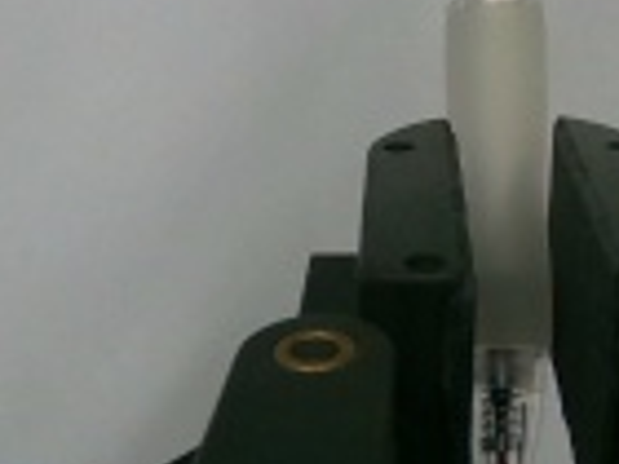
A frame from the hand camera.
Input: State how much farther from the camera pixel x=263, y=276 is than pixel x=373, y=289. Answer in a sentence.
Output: Pixel x=263, y=276 is 94 millimeters farther back.
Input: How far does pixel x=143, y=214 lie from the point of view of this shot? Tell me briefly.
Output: Somewhere near 181 millimeters.
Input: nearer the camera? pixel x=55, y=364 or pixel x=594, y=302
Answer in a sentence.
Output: Pixel x=594, y=302 is closest.
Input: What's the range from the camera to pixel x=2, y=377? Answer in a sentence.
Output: That's 175 millimeters.
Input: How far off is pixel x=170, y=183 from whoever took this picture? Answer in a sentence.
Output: I'd estimate 182 millimeters.
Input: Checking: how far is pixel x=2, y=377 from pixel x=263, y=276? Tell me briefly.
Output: Roughly 48 millimeters in a straight line.
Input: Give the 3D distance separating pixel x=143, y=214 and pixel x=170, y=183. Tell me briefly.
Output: approx 7 millimeters
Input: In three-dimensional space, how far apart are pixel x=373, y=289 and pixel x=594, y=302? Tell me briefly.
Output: ~20 millimeters
